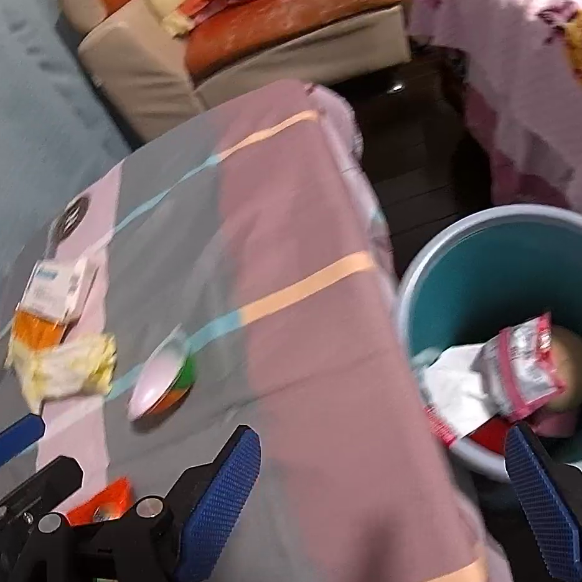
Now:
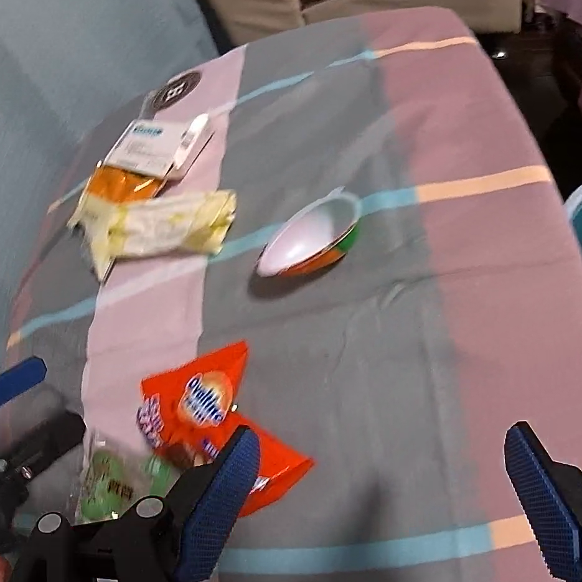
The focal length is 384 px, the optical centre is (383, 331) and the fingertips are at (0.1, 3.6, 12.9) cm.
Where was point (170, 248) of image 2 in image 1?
[76, 390]
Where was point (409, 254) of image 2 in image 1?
[237, 380]
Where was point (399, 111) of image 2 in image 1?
[231, 225]
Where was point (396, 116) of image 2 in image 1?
[228, 230]
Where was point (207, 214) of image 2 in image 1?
[93, 360]
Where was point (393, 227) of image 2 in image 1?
[224, 354]
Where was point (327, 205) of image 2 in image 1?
[169, 345]
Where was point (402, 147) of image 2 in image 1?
[231, 266]
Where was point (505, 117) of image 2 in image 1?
[326, 203]
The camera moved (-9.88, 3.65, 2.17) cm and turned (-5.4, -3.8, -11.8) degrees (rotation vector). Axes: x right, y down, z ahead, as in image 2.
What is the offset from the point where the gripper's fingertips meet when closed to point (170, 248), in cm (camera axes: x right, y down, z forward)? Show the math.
In image 1: (76, 390)
Lens distortion: too large to triangulate
Depth ≈ 25.9 cm
Right of the camera ≈ -16.5 cm
Down from the camera ≈ -6.4 cm
From the fingertips = (right, down, depth) − fingertips = (-16.5, -6.4, 25.9) − (0.1, 3.6, 12.9) = (-16.6, -10.0, 13.0) cm
Would closing now pinch that exact spot? no
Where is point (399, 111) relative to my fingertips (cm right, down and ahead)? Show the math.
In image 1: (231, 225)
Lens distortion: too large to triangulate
Depth ≈ 27.5 cm
Right of the camera ≈ 1.3 cm
Down from the camera ≈ -17.8 cm
From the fingertips = (right, down, depth) − fingertips = (1.3, -17.8, 27.5) − (0.1, 3.6, 12.9) = (1.2, -21.4, 14.6) cm
Would closing now pinch that exact spot? no
